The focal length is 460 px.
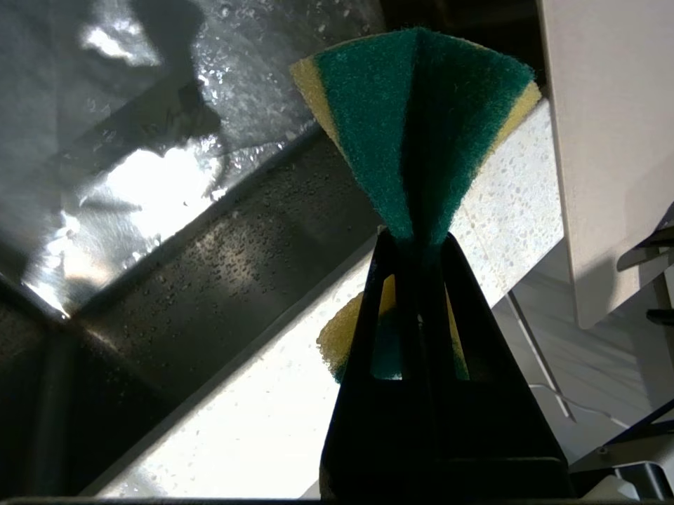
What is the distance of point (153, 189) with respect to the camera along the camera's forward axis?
1.312 ft

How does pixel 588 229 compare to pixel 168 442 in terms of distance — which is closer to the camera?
pixel 168 442

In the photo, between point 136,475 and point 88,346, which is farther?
point 88,346

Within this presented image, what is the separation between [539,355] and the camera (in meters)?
0.997

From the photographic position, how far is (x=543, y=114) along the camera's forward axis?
283mm

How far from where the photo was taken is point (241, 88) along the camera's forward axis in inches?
16.24

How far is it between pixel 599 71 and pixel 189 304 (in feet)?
1.158

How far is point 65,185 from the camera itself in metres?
0.376

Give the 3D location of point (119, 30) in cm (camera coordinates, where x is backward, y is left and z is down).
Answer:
(-36.8, 16.7, -17.2)

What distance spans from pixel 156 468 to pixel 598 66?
0.365 meters

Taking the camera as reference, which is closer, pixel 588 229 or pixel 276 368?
pixel 276 368

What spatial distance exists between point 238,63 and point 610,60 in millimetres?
296

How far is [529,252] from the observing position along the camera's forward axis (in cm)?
31.3

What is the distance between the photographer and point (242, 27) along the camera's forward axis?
402 millimetres

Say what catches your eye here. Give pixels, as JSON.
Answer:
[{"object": "sponge", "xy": [416, 125]}]

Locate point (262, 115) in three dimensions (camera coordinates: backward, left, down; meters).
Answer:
(-0.424, 0.066, -0.125)

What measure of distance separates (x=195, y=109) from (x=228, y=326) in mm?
187

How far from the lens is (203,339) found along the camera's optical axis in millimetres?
370
